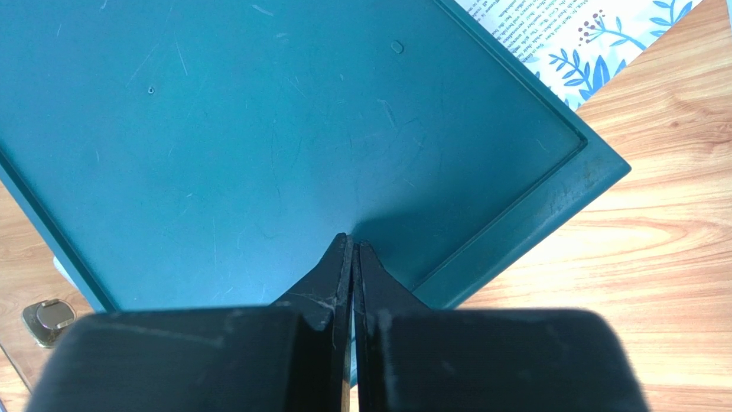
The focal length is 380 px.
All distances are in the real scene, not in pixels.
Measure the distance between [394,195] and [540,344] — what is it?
11.6 cm

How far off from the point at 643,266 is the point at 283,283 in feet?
0.796

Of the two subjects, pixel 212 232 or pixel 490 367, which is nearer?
pixel 490 367

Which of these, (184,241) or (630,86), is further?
(630,86)

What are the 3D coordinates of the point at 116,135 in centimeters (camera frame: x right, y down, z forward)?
(-13.0, -3.7, 19.3)

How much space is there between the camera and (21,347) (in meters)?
0.493

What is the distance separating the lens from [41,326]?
281mm

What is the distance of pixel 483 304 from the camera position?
0.299 meters

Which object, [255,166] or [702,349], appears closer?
[255,166]

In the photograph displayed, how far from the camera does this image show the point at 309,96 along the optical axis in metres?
0.155

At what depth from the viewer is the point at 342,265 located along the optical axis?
110mm

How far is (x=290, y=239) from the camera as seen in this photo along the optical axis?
0.166m

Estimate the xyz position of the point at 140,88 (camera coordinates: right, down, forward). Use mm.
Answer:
(-111, -58, 184)

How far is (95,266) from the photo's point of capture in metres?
0.210

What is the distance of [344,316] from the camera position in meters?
0.087

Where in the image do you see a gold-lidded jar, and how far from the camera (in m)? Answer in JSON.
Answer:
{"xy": [49, 317], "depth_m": 0.283}

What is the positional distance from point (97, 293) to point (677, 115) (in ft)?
1.192

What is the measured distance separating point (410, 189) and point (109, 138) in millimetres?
162
